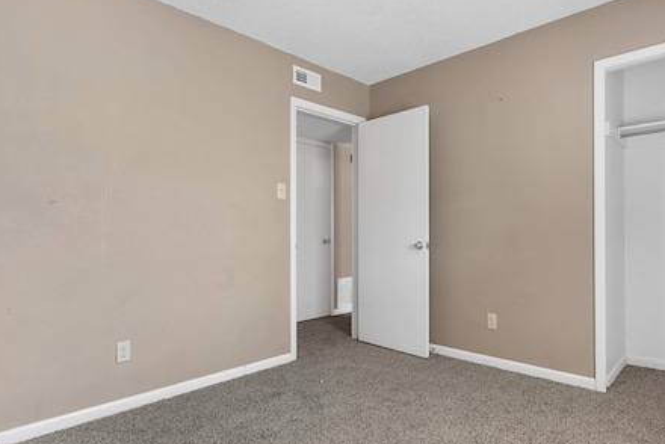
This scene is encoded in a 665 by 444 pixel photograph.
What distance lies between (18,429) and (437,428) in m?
2.02

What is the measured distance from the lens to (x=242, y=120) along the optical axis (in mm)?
2924

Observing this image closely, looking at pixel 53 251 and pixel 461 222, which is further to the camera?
pixel 461 222

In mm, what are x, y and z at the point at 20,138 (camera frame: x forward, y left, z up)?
(2076, 1468, 385)

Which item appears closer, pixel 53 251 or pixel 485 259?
pixel 53 251

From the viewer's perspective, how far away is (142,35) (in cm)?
252

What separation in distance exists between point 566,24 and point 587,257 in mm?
1499

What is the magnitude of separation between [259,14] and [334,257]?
308 centimetres

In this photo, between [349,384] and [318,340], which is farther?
[318,340]

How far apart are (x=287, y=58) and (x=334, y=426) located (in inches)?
102

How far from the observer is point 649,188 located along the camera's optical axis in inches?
111

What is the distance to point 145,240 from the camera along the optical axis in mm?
2434

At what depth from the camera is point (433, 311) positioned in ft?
10.8

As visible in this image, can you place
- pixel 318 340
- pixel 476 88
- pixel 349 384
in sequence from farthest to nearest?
pixel 318 340 > pixel 476 88 > pixel 349 384

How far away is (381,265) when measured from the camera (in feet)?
11.5

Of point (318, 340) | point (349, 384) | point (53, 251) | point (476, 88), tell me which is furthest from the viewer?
point (318, 340)

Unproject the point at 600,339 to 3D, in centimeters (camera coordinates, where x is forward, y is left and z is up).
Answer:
(240, -166, -73)

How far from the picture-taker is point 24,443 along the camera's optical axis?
76.4 inches

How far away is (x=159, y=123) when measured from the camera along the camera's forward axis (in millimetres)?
2537

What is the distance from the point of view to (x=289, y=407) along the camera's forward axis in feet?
7.47

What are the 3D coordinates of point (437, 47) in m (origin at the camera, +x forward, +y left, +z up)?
(3.12, -0.79, 1.28)

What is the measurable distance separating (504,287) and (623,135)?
1.35 m

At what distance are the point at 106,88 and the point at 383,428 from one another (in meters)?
2.32
